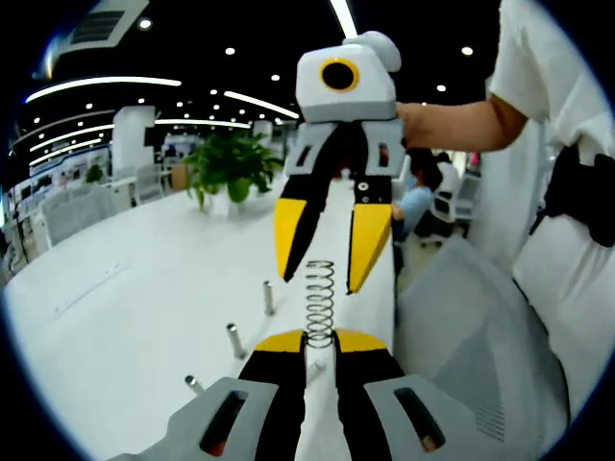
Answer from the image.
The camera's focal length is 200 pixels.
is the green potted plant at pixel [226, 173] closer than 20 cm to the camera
No.
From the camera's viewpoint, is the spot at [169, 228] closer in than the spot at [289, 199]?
No.
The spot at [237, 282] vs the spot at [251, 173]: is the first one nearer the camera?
Yes.
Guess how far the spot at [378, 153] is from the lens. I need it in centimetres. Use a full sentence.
The range from the camera to the spot at [378, 153] is 12.5 cm.
